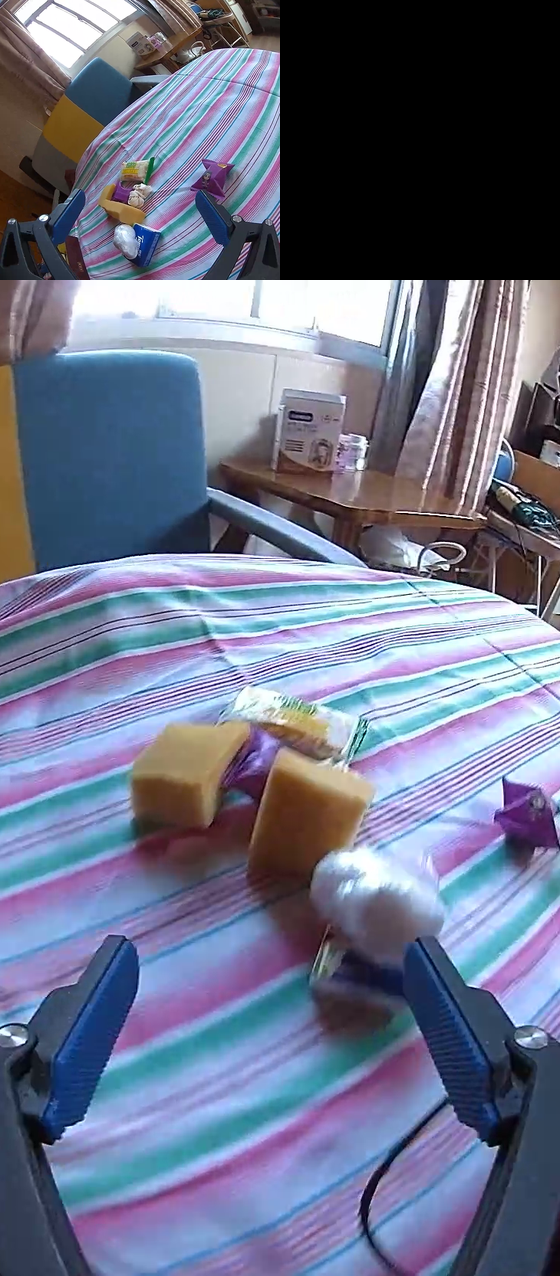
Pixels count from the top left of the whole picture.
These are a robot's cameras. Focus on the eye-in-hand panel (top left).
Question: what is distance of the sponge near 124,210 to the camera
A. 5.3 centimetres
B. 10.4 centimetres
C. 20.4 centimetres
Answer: C. 20.4 centimetres

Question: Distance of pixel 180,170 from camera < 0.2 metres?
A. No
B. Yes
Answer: A. No

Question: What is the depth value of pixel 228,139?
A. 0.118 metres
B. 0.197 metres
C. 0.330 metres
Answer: B. 0.197 metres

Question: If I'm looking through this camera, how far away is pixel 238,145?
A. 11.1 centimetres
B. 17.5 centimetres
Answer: B. 17.5 centimetres

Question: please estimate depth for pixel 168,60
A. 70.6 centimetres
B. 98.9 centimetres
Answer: A. 70.6 centimetres

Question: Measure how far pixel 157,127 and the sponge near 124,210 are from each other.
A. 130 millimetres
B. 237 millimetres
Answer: B. 237 millimetres

